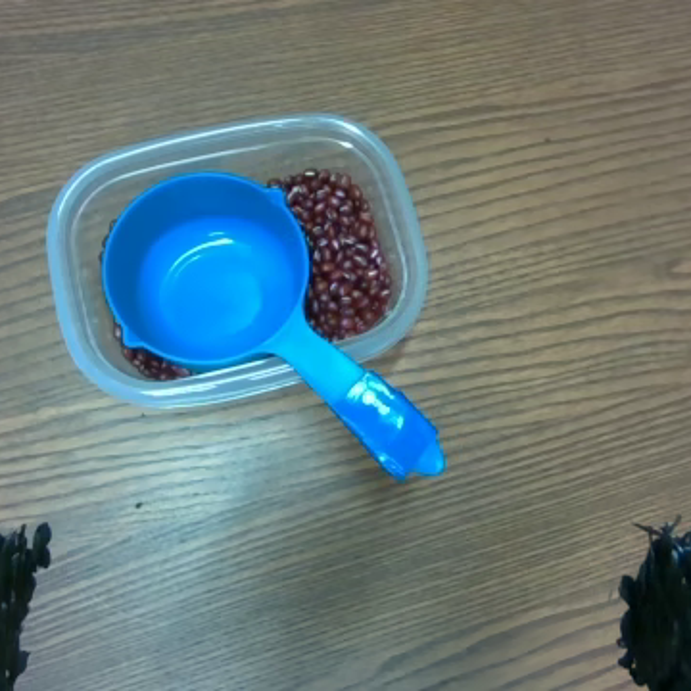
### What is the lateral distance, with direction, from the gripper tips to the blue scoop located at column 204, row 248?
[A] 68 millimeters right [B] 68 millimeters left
[B] 68 millimeters left

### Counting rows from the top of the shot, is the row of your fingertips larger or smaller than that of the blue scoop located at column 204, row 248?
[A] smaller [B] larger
[B] larger

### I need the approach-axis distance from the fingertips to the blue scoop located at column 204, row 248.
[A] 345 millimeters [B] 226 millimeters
[B] 226 millimeters

